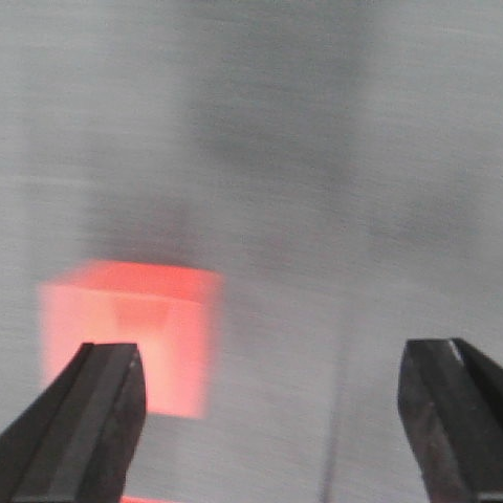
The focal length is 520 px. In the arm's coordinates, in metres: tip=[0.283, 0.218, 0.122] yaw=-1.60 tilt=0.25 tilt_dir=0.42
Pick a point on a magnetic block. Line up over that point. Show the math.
Magnetic block: pixel (158, 308)
Where the gripper would land: (284, 283)
Gap right in the image ≈ -0.040 m
Gap up in the image ≈ -0.003 m
Image right, in the arm's axes = (cos(yaw), sin(yaw)) = (cos(-1.60), sin(-1.60)) = (-0.029, -1.000)
Image up, in the arm's axes = (-sin(yaw), cos(yaw)) = (1.000, -0.029)
Move = gap right × image right + gap up × image up = -0.040 × (-0.029, -1.000) + (-0.003) × (1.000, -0.029) = (-0.002, 0.040) m
Goal = tip + move = (0.283, 0.218) + (-0.002, 0.040) = (0.281, 0.258) m
Distance to move = √((-0.002)² + 0.040²) = 0.040 m
Lined up already (within 0.02 m)? 0.040 ≥ 0.02, so no
